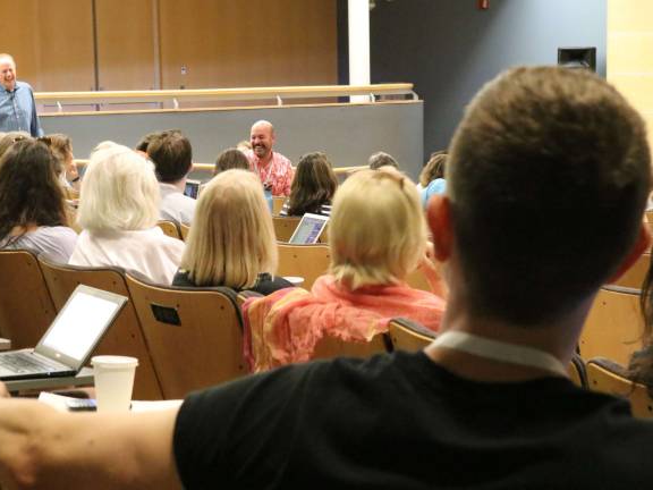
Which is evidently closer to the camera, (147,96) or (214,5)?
(147,96)

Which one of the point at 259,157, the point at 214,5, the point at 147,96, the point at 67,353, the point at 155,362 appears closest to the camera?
the point at 67,353

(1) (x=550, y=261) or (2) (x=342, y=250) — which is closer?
(1) (x=550, y=261)

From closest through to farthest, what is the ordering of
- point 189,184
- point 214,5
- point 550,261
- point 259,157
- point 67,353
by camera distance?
point 550,261
point 67,353
point 189,184
point 259,157
point 214,5

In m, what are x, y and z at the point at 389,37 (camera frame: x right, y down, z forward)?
(0.92, -3.04, 17.04)

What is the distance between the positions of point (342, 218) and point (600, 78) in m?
2.08

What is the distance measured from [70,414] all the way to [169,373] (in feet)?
8.66

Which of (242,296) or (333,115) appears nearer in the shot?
(242,296)

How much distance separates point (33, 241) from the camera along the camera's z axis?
4623mm

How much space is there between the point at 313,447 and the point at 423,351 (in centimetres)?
14

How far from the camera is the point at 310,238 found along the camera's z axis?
5578 millimetres

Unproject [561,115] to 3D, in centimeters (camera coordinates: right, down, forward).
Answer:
(21, -11, 103)

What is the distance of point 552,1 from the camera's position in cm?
1543

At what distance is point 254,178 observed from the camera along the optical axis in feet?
12.4

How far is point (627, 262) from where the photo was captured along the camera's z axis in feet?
3.72

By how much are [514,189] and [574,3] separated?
49.0 ft

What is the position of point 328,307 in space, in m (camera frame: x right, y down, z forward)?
(0.00, 0.17, 3.15)

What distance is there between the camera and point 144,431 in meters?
1.10

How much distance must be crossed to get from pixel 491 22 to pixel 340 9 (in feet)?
8.77

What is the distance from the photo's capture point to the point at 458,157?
1.07 metres

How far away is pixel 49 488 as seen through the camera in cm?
112

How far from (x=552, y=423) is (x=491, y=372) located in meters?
0.07

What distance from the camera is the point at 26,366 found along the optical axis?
2.82 meters
